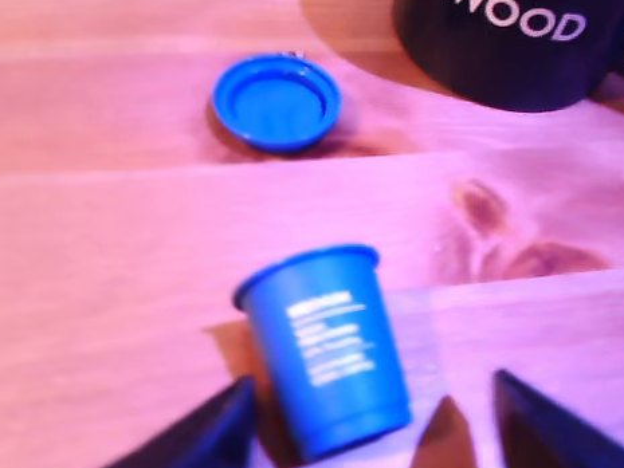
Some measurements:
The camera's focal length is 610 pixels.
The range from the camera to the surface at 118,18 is 8.0 inches.
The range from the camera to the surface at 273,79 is 7.5 inches.
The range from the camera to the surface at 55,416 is 5.2 inches.
